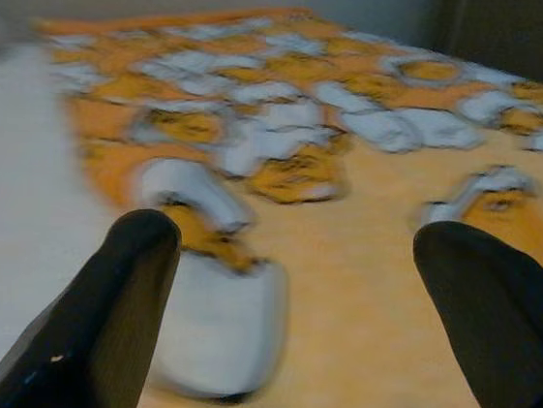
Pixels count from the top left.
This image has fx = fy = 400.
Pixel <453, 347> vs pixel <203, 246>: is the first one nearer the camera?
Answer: yes
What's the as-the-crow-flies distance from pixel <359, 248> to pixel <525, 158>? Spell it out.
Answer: twenty-nine centimetres
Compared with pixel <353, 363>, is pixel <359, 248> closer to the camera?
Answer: no
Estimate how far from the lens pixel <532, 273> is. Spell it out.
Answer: seven centimetres
